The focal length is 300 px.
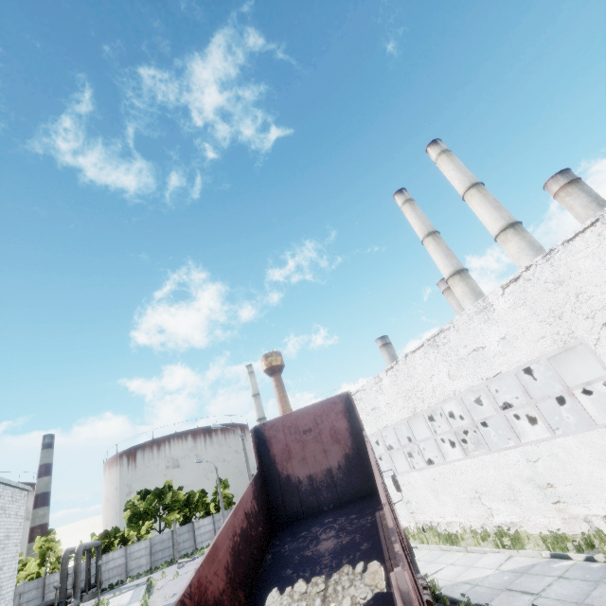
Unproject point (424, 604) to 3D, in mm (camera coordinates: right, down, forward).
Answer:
(1585, 3929, 3947)

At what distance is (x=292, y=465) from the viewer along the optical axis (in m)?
8.28

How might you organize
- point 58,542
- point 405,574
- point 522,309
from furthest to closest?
point 58,542, point 522,309, point 405,574

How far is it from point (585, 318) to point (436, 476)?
9.90 m

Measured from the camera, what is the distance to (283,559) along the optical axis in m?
6.32

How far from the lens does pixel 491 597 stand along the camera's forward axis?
809 cm

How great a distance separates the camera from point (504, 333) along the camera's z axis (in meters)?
11.5

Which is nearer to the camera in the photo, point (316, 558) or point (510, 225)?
point (316, 558)

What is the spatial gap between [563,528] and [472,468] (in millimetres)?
3260

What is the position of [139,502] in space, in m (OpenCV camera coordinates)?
(-24.91, 30.40, 46.22)

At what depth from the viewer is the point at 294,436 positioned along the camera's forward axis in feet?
28.3

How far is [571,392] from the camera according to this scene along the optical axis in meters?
9.79

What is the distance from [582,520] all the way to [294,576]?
10.1 metres

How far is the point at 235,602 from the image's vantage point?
16.8 ft

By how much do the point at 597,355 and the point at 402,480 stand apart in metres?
11.7

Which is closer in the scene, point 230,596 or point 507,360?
point 230,596

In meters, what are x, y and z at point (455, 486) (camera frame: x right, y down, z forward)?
(6.96, 8.34, 13.79)

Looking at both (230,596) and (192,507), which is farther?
(192,507)

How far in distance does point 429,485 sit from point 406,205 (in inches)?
1350

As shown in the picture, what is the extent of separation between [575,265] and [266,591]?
469 inches

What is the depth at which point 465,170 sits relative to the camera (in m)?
33.2

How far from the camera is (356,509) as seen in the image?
7.08m

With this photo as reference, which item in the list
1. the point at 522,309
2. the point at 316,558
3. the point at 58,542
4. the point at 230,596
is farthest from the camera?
the point at 58,542
